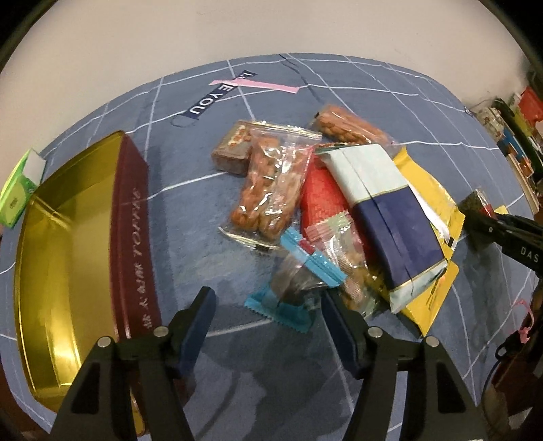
Measured from the camera, the farther of the dark snack @ [291, 288] and pixel [232, 276] is pixel [232, 276].
Measured from the camera, the farther of pixel [387, 144] and pixel [186, 383] is pixel [387, 144].
Measured from the camera, the farther of pixel [299, 86] and pixel [179, 263] is pixel [299, 86].
Measured from the camera, the farther of pixel [246, 230] and pixel [370, 255] is pixel [246, 230].
